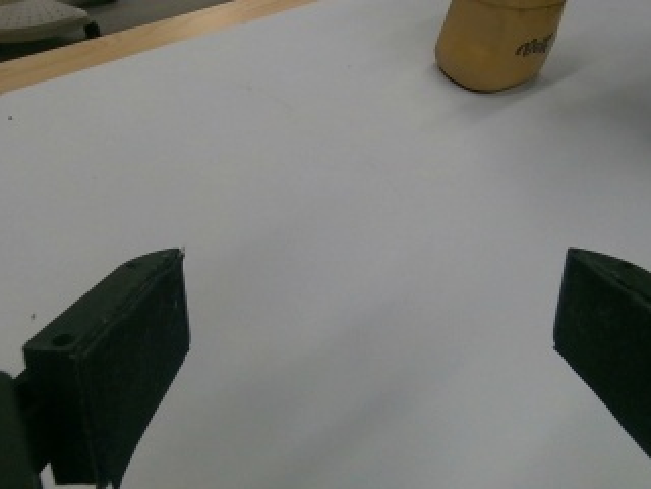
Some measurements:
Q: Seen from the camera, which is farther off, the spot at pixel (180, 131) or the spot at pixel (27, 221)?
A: The spot at pixel (180, 131) is further.
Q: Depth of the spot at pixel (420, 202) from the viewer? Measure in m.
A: I'd estimate 0.254 m.
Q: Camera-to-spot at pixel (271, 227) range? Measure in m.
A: The camera is 0.241 m from the spot at pixel (271, 227).
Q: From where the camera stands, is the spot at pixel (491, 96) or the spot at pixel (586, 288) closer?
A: The spot at pixel (586, 288), I think.
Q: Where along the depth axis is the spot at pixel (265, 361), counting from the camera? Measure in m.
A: It's 0.191 m away.
